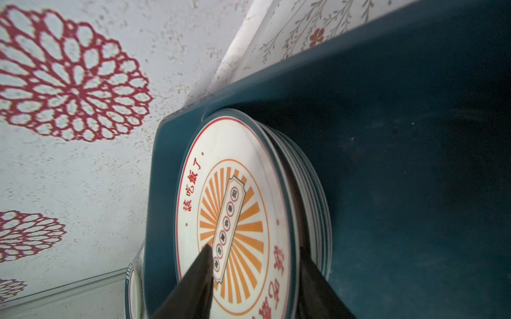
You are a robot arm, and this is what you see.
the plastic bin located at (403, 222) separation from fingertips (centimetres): 9.4
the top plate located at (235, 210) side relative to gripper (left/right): left
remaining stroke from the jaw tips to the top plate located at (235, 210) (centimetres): 4.7
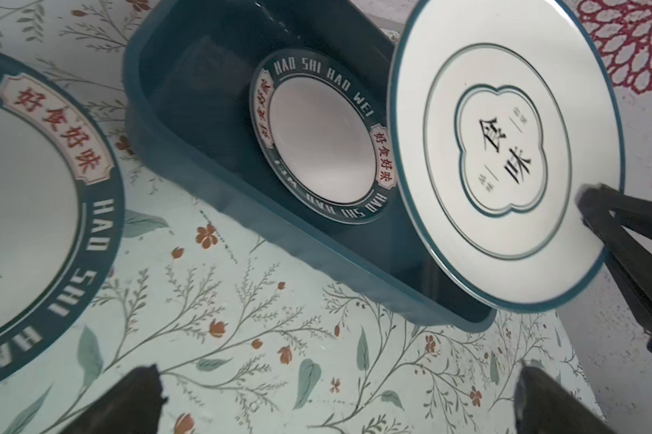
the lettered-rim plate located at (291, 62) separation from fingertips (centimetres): 32.3
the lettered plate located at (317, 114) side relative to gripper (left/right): left
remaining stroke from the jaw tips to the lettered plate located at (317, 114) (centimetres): 30.3
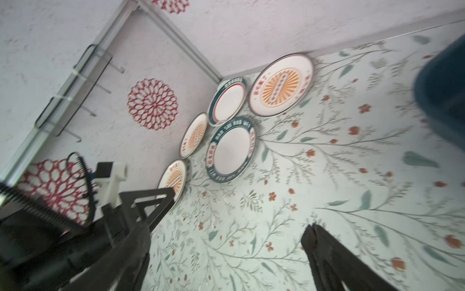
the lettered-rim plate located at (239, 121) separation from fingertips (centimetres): 38.5
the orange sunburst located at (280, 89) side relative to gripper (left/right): right
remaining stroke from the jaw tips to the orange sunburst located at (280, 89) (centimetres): 36.8
